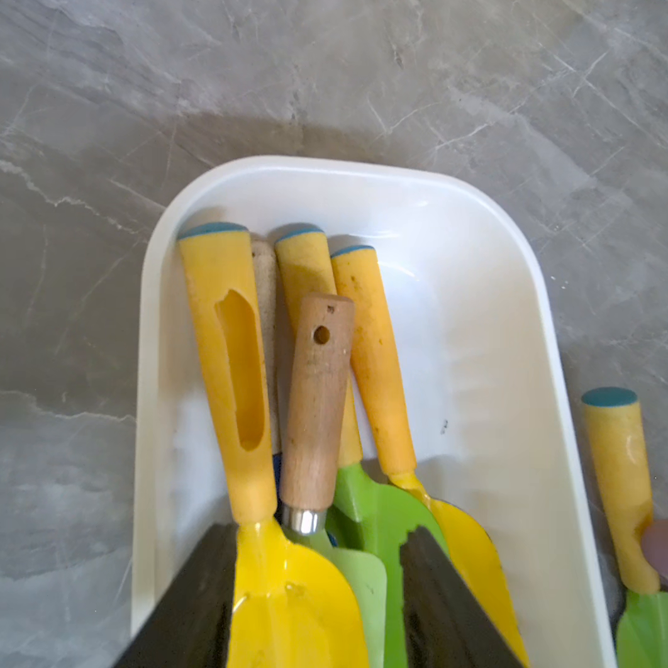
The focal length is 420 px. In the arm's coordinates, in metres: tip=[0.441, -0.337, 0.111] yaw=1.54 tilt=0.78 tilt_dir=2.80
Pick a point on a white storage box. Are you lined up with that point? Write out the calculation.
White storage box: at (475, 349)
Where the gripper would land if lowered vertically: (257, 505)
Offset right in the image ≈ 0.111 m
Offset up in the image ≈ 0.061 m
Image right, in the arm's axes = (cos(yaw), sin(yaw)) = (cos(1.54), sin(1.54)) = (0.031, 1.000)
Image up, in the arm's axes = (-sin(yaw), cos(yaw)) = (-1.000, 0.031)
Move = offset right * image right + offset up * image up = 0.111 * (0.031, 1.000) + 0.061 * (-1.000, 0.031) = (-0.058, 0.113) m
New position = tip + move = (0.441, -0.337) + (-0.058, 0.113) = (0.383, -0.224) m
Length of the move = sqrt((-0.058)^2 + 0.113^2) = 0.127 m
Lined up (within 0.02 m)? 0.127 >= 0.02, so no
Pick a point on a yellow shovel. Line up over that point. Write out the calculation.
Yellow shovel: at (293, 613)
Where the gripper would land if lowered vertically: (257, 505)
Offset right in the image ≈ 0.017 m
Offset up in the image ≈ -0.039 m
Image right, in the arm's axes = (cos(yaw), sin(yaw)) = (cos(1.54), sin(1.54)) = (0.031, 1.000)
Image up, in the arm's axes = (-sin(yaw), cos(yaw)) = (-1.000, 0.031)
Move = offset right * image right + offset up * image up = 0.017 * (0.031, 1.000) + (-0.039) * (-1.000, 0.031) = (0.040, 0.016) m
New position = tip + move = (0.441, -0.337) + (0.040, 0.016) = (0.481, -0.321) m
Length of the move = sqrt(0.040^2 + 0.016^2) = 0.043 m
Lined up before the move (within 0.02 m)? 0.043 >= 0.02, so no
